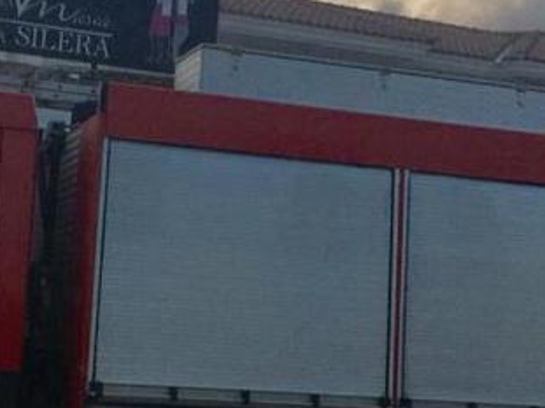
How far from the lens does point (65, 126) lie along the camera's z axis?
10.1 m

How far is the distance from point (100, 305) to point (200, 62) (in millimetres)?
2440

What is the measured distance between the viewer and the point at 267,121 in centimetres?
967

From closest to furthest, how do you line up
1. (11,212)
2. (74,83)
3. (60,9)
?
(11,212) < (74,83) < (60,9)

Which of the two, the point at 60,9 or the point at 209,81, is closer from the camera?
the point at 209,81

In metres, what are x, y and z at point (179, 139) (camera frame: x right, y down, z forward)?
(-0.60, -0.42, 9.41)

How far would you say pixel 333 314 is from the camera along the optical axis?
31.6 feet

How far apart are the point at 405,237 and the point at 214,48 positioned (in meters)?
2.12

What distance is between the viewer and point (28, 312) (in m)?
9.35

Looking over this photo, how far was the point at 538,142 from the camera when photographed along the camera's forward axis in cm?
1037

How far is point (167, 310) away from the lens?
30.3ft

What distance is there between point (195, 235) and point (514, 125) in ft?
9.94

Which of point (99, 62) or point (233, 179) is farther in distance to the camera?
point (99, 62)

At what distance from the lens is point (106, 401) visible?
9.03m

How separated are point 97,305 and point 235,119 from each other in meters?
1.54

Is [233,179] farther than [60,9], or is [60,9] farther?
[60,9]

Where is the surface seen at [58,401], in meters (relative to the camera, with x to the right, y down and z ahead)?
(-1.36, 1.26, 9.35)

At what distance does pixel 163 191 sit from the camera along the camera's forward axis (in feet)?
30.6

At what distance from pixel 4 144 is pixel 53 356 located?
141 cm

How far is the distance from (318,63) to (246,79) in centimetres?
56

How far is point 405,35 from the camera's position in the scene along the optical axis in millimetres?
29822

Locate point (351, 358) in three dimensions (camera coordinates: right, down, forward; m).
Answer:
(0.52, 1.01, 9.66)

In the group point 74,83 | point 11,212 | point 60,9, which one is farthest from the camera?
point 60,9
